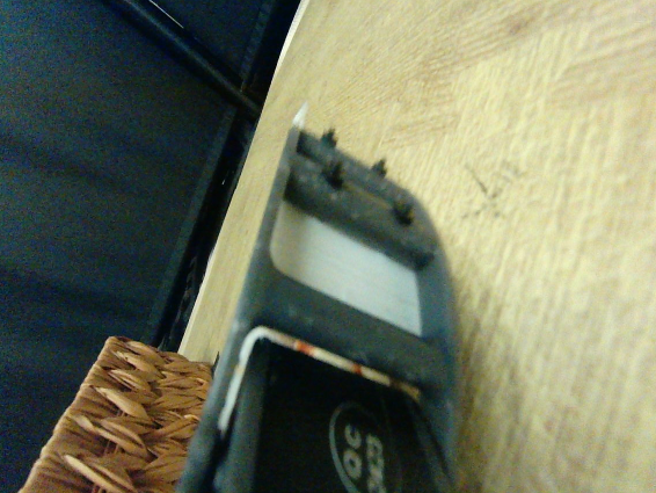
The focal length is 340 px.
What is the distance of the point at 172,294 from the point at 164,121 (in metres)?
0.34

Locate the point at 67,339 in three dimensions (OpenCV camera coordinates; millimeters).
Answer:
(-459, 164, 543)

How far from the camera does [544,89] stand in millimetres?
74

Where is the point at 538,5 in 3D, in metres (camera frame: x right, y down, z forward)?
(0.053, -0.061, 0.083)

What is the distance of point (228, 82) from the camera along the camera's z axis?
25.63 inches

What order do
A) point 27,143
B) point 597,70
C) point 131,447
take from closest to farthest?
point 597,70 < point 131,447 < point 27,143

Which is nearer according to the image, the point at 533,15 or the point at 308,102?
the point at 533,15

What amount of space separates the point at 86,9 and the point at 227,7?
0.26 metres

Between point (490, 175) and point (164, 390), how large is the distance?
0.688 feet

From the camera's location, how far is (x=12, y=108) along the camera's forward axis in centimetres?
48.3

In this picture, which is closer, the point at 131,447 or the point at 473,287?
the point at 473,287

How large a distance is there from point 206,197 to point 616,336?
2.285ft

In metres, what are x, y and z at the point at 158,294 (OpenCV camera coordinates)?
(-0.338, 0.093, 0.619)

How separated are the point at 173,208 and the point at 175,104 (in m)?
0.21

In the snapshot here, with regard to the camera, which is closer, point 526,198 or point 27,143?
point 526,198

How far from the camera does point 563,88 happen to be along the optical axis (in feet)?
0.23

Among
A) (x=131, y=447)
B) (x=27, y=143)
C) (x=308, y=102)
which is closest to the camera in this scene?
(x=131, y=447)

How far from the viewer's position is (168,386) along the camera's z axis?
205mm

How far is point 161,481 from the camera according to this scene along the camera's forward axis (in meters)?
0.14

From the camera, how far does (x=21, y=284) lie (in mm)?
509

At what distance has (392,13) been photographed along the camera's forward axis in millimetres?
175

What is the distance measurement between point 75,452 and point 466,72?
0.20 meters

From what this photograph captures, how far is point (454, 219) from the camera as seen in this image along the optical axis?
0.08 m
